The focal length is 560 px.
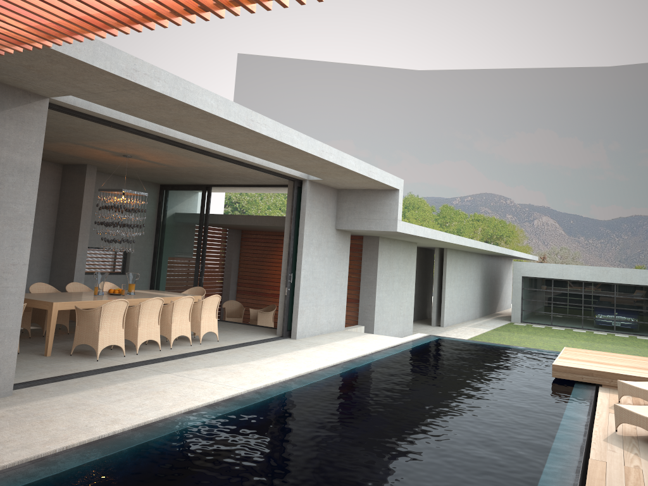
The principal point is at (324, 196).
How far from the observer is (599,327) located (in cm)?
2412

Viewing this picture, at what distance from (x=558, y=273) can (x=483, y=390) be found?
19.0 metres

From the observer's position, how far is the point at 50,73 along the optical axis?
5370 mm

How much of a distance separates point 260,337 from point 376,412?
5107 mm

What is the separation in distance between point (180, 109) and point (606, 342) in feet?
62.7

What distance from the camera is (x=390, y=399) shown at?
6.98 meters

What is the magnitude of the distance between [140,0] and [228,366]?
625 cm

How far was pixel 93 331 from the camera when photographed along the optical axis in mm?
7960

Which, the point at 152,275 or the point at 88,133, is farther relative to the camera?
the point at 152,275

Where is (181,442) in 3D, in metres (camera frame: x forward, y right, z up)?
(4.94, -1.26, -2.17)

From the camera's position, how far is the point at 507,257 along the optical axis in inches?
1260

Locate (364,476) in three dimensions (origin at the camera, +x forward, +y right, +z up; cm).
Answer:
(445, 33, -223)

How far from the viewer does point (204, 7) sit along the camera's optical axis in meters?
3.22

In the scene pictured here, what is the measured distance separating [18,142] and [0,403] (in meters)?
2.70

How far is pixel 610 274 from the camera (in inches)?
947

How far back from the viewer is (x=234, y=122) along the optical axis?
6.92 meters

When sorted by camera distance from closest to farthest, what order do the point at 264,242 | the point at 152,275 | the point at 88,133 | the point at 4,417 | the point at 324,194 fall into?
the point at 4,417 → the point at 88,133 → the point at 324,194 → the point at 152,275 → the point at 264,242

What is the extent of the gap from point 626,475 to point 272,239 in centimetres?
1305

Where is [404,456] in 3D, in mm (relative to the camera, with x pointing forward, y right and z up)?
(4955, 709, -2308)

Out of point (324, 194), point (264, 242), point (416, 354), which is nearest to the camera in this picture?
point (416, 354)

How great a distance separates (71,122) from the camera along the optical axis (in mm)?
7577

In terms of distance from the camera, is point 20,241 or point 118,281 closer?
point 20,241
